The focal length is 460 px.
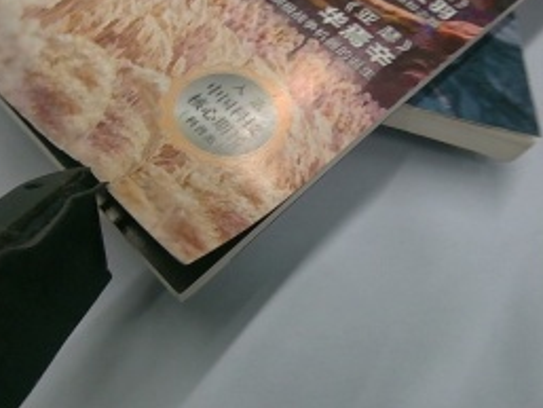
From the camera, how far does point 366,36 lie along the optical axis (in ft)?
0.428

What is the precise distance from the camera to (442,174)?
15.0 cm

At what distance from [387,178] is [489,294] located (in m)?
0.046

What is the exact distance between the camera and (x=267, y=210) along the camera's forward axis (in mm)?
107

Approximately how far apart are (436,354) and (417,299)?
1.5 centimetres

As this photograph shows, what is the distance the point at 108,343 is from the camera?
0.367 ft

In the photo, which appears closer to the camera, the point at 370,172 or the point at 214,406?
the point at 214,406

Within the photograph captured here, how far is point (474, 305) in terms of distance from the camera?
12.8 cm

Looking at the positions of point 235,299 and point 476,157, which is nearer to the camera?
point 235,299

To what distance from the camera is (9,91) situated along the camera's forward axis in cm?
11.7

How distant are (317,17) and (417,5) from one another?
0.114ft

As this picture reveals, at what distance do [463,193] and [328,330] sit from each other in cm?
6.7

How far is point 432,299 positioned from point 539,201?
2.29 inches

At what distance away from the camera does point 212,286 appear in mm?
122

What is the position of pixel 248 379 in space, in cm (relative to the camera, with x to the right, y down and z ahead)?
(-0.5, 4.2, 11.2)

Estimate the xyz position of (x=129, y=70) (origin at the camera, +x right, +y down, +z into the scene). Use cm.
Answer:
(-3.7, -3.5, 12.1)

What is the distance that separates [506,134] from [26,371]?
0.133 meters

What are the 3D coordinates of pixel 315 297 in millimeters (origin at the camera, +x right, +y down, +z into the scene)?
(12, 25, 124)

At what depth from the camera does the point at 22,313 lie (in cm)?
6.8

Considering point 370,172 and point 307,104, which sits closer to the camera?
point 307,104

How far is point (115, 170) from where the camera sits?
0.367ft
